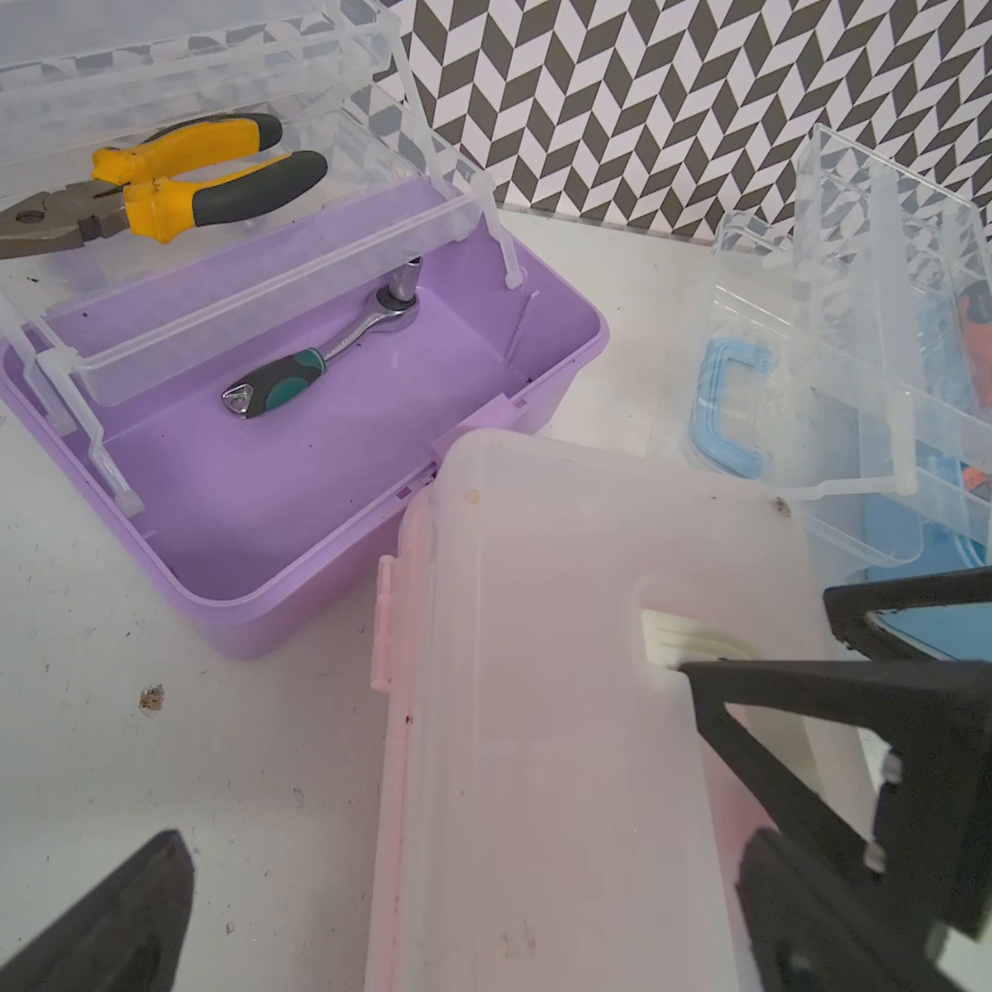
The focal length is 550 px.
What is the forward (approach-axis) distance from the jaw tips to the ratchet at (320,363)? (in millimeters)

290mm

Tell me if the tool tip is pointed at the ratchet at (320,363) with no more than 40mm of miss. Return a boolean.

false

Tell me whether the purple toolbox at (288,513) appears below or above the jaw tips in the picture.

above

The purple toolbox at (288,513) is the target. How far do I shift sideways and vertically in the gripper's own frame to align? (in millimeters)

75mm to the left, 48mm down

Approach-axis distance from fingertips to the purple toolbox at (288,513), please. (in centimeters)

21cm

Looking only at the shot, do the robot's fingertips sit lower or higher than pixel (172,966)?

higher

